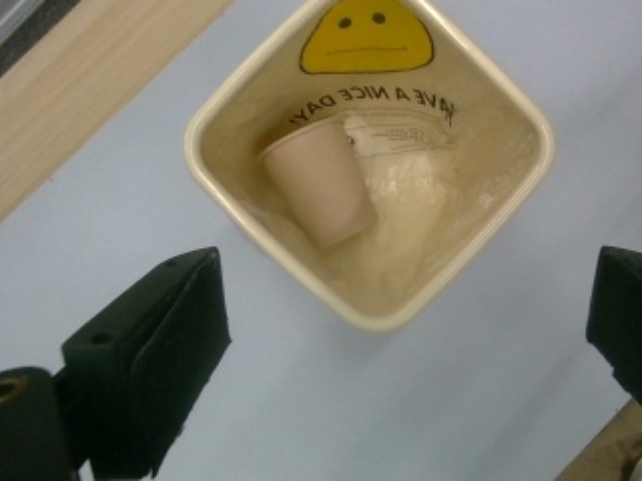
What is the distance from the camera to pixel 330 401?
0.377 meters

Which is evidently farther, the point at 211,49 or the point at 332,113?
the point at 211,49

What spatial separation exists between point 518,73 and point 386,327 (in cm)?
27.7

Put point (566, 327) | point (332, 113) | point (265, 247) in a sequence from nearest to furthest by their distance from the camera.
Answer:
point (265, 247)
point (332, 113)
point (566, 327)

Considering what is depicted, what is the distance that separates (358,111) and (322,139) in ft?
0.188

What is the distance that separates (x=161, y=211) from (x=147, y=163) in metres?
0.042

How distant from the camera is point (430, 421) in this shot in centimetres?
37.4

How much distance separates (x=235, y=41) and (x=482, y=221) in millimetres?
266

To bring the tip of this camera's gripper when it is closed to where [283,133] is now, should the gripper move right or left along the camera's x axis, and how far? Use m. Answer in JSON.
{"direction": "left", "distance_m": 0.049}

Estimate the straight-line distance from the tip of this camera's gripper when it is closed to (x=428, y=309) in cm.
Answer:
27.6

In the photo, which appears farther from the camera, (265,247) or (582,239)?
(582,239)

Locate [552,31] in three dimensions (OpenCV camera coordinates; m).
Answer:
(0.206, -0.186, 0.366)

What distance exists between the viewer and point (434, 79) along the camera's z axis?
0.283 meters

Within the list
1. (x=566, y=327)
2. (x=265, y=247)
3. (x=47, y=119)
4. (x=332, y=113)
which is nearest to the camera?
(x=265, y=247)

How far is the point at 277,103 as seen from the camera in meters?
0.296

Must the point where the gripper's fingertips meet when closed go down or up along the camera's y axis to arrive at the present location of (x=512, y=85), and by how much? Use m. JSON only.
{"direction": "up", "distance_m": 0.091}

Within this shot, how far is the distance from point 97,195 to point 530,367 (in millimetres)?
402

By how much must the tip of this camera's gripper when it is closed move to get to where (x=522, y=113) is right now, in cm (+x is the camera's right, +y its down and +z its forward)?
(8.9, -7.7, 11.5)

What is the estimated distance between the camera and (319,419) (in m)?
0.377

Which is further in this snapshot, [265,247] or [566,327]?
[566,327]

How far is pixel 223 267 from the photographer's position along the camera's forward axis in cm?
37.9

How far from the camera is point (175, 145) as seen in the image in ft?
1.245

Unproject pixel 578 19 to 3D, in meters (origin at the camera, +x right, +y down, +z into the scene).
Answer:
(0.229, -0.198, 0.365)

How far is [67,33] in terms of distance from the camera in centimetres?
40.6

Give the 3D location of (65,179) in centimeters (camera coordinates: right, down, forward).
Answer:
(-21.1, -5.1, 38.2)

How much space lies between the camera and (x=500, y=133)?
10.00 inches

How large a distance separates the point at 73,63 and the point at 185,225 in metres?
0.181
